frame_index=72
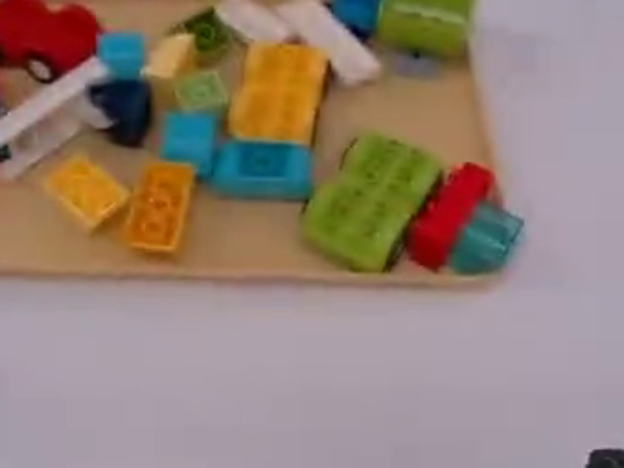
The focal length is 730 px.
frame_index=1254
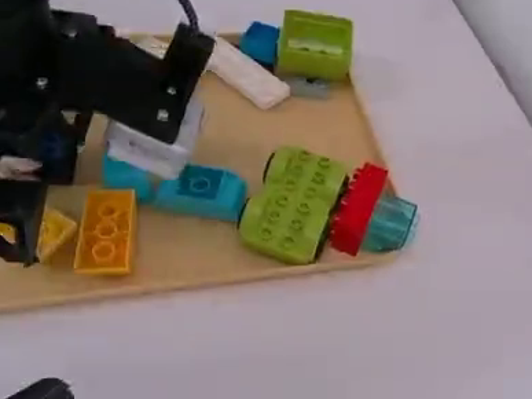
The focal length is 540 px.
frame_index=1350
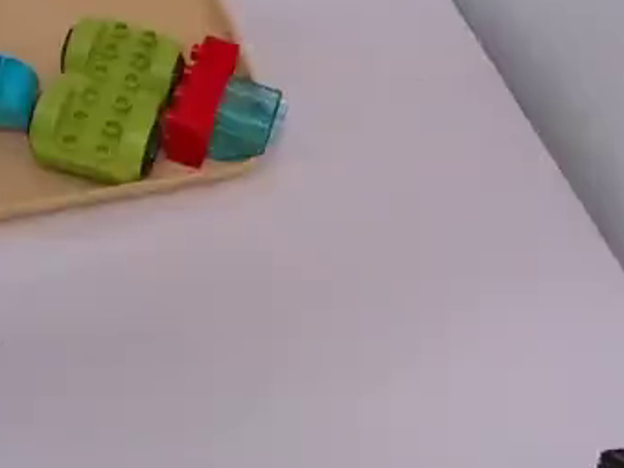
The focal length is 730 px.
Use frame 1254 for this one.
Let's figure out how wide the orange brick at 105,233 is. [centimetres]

That'd be about 3.6 cm.

